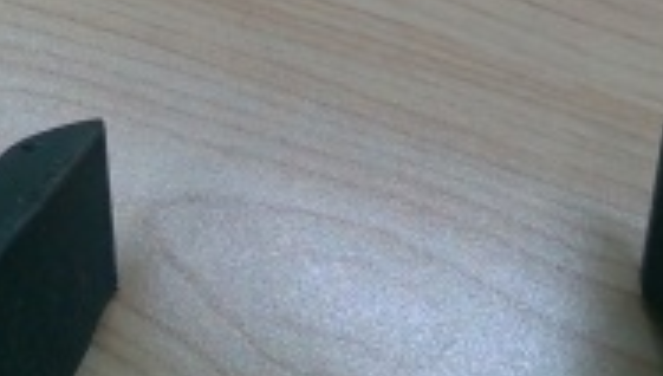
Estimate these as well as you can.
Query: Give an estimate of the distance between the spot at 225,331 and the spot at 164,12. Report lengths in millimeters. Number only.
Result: 55
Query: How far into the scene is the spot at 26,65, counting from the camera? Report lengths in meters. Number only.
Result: 0.12
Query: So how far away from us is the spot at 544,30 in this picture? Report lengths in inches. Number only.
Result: 5
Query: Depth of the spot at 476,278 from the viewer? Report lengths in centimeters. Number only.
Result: 11
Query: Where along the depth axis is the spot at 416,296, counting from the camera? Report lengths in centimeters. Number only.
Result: 11
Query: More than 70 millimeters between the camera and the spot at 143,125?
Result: yep
